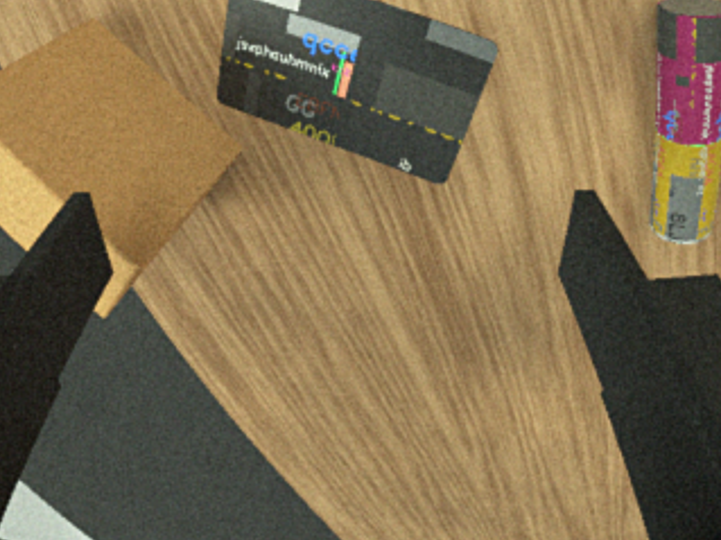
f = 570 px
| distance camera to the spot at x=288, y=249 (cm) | 23 |
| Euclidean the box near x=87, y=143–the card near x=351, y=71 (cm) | 9 |
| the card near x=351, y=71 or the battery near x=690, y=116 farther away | card |
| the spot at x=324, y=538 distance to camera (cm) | 233 |
